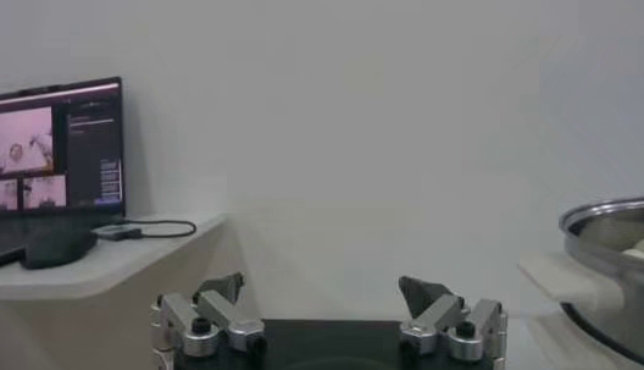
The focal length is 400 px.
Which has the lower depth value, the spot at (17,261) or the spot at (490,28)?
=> spot at (17,261)
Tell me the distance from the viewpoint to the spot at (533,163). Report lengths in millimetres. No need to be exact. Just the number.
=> 622
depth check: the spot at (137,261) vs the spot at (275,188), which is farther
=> spot at (275,188)
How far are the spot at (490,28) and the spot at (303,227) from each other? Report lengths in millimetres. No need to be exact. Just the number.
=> 436
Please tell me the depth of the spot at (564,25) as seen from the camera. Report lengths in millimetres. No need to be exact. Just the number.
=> 598
